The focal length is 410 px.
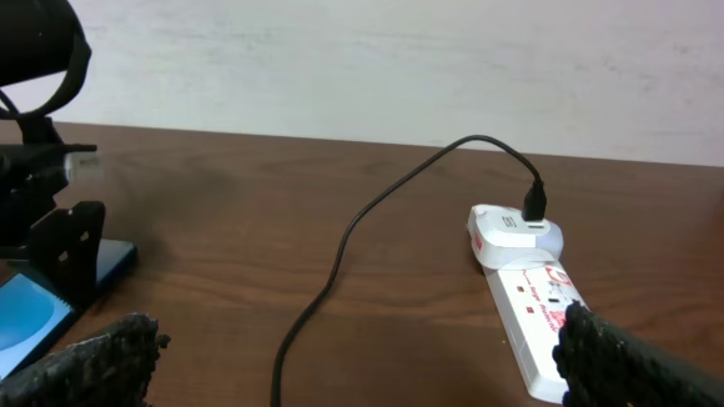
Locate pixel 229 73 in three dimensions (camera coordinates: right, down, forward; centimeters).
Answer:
(-19.0, -18.6, 57.1)

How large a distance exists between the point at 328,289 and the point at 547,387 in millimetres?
174

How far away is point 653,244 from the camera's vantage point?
436 mm

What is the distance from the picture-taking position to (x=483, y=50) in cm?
55.0

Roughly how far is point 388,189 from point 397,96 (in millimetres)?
161

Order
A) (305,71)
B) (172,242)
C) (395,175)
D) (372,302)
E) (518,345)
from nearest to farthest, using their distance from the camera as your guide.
(518,345)
(372,302)
(172,242)
(395,175)
(305,71)

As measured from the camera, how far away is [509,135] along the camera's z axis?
24.08 inches

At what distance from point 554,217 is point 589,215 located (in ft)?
0.153

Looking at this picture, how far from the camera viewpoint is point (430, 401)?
264mm

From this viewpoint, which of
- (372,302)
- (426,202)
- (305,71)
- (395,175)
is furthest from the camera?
(305,71)

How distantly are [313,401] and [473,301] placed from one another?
15.8 centimetres

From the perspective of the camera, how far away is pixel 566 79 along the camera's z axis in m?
0.568

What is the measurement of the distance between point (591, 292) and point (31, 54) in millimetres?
451

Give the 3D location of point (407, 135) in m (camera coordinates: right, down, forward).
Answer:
(0.068, -0.103, 0.615)

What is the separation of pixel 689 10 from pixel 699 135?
0.606 ft

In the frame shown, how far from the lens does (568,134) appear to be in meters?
0.608

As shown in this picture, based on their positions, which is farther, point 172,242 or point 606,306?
point 172,242

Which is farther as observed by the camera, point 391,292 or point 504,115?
point 504,115

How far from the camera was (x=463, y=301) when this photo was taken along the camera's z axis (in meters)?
0.344

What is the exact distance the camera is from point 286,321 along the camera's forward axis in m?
0.313

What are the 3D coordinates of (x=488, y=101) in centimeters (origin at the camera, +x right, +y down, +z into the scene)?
(18.1, -14.6, 58.6)

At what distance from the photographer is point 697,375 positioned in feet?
0.220
